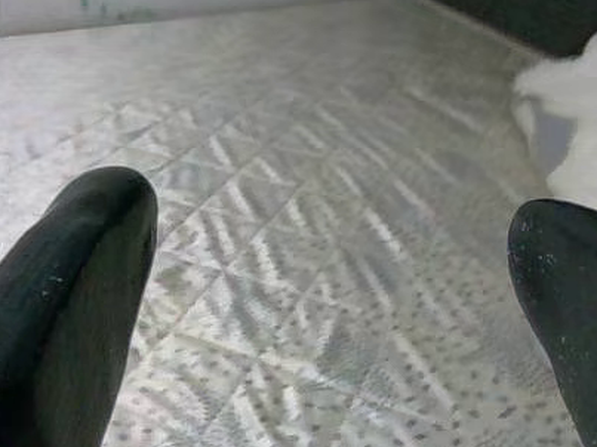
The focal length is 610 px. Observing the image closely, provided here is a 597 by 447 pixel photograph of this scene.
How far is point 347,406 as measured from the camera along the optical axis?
52.4 cm

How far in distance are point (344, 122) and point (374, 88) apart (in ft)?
0.471

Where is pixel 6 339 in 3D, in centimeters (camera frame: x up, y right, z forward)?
(-1.2, -2.9, 6.2)

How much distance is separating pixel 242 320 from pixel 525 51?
2.914 ft

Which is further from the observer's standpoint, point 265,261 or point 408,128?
point 408,128

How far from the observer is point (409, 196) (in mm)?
779

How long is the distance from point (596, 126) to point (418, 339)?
32.5 cm

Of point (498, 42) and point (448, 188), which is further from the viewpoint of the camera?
point (498, 42)

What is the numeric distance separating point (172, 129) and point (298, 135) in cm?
19.3

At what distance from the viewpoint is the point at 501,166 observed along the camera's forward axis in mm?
843

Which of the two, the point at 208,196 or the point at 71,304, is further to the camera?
the point at 208,196

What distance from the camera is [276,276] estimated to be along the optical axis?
25.78 inches

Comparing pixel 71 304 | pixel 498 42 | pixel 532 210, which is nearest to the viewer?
pixel 71 304

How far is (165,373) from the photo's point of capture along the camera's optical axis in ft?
1.804

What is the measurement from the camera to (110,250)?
0.081 metres

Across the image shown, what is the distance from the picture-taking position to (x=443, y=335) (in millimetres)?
589

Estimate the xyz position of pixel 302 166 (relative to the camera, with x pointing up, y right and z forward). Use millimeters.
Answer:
(79, 6, 832)

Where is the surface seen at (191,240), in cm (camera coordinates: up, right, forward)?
(-1.9, -12.3, 70.1)

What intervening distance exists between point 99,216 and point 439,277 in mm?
604

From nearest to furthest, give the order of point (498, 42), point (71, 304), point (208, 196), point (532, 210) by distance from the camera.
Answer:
1. point (71, 304)
2. point (532, 210)
3. point (208, 196)
4. point (498, 42)

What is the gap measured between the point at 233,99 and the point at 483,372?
625 mm

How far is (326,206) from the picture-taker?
0.758 m

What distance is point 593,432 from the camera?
0.085m
